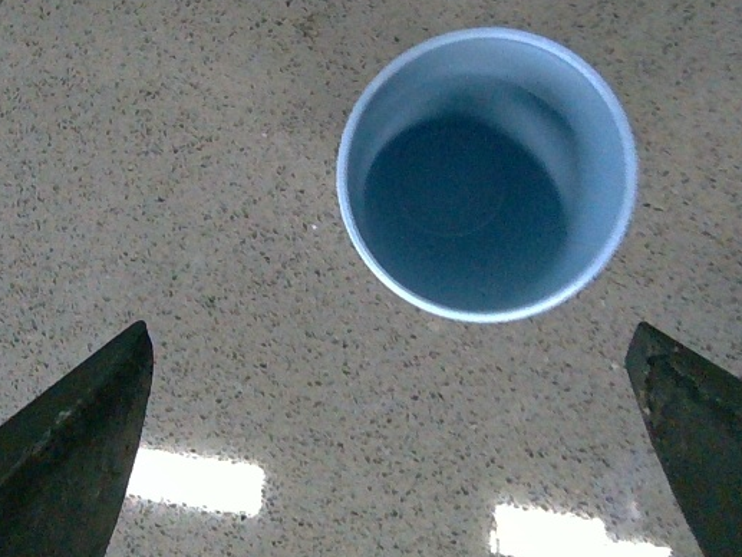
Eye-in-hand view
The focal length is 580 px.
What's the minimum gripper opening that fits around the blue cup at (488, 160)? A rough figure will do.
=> The blue cup at (488, 160) has a width of 8 cm.
